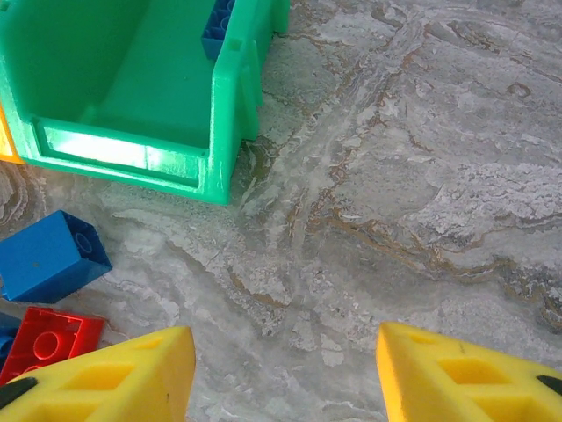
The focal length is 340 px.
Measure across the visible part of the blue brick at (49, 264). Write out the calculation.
Real size ~ 4.4 cm
Edges: (29, 226), (66, 296)
Size in the image = sqrt((66 - 29)**2 + (296 - 226)**2) = 79 px
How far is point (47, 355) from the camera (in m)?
0.167
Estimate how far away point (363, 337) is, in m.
0.182
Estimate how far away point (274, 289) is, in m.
0.192
